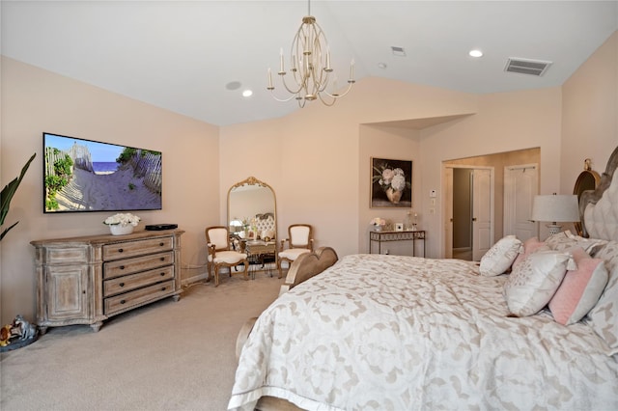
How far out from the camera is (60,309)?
309cm

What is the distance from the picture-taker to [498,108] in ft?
14.7

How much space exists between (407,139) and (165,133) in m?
4.14

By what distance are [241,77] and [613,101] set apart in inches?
161

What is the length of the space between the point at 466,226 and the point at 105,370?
7.31 meters

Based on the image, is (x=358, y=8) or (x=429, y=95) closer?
(x=358, y=8)

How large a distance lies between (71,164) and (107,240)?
97cm

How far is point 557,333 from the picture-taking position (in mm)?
1554

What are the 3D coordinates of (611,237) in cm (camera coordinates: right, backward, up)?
(221, -226, -24)

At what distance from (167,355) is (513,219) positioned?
6708 millimetres

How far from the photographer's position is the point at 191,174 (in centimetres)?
515

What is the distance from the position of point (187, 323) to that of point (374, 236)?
3248mm

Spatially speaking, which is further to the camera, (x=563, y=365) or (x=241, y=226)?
(x=241, y=226)

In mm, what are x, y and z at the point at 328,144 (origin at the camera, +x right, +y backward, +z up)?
(353, -5539, 1093)

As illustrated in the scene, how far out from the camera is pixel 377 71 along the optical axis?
197 inches

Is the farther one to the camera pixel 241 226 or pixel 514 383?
pixel 241 226

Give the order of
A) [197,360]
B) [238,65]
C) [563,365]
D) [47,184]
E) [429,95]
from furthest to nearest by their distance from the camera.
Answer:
[429,95]
[238,65]
[47,184]
[197,360]
[563,365]

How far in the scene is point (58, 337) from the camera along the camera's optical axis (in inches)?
120

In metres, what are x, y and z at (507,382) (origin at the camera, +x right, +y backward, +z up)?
(0.94, -1.47, -0.84)

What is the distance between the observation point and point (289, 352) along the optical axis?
1.80m

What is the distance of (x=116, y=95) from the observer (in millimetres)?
3930

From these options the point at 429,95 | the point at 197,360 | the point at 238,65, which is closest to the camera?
the point at 197,360

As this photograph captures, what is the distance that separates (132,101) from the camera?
415cm
